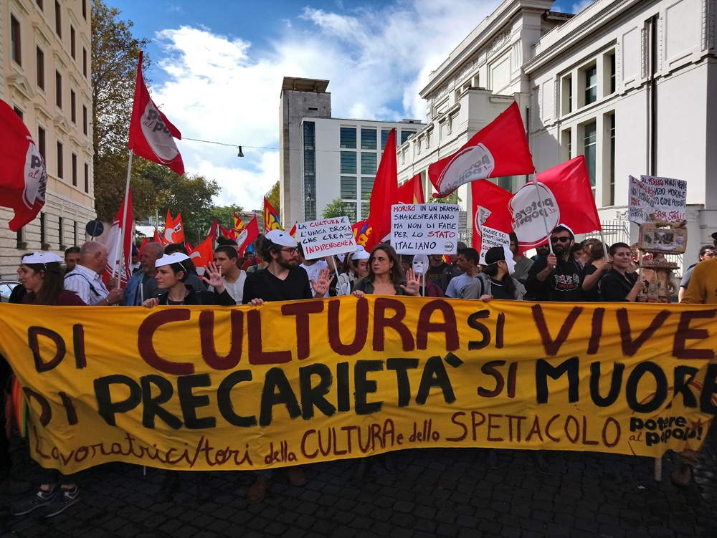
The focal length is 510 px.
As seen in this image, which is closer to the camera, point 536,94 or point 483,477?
point 483,477

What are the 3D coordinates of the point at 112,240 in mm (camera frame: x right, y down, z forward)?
(-3073, -358, 6371)

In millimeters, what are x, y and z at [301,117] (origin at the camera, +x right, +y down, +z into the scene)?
(-8128, -21675, 72812)

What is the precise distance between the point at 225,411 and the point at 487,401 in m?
1.92

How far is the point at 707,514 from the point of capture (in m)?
3.33

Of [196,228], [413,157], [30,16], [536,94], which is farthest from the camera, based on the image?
[196,228]

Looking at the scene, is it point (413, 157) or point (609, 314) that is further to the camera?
point (413, 157)

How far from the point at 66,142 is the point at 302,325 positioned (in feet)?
86.0

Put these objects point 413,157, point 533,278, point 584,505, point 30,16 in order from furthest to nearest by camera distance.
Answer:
point 413,157 > point 30,16 > point 533,278 > point 584,505

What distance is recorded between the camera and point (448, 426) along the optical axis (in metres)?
3.82

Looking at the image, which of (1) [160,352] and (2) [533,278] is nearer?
(1) [160,352]

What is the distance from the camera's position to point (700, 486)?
372 cm

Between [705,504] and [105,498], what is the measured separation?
4.13 m

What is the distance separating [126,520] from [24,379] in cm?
118

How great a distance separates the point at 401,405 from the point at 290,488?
3.34 ft

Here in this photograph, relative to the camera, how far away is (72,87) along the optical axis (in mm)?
26312

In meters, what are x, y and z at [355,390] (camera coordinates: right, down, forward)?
(-0.02, 0.89, 3.76)

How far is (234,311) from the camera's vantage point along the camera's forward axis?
3.73 m

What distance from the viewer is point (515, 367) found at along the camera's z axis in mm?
3852

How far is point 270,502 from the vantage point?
11.7 ft

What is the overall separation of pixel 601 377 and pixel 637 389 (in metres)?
0.27

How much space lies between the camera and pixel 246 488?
148 inches

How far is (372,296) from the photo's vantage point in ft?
12.8
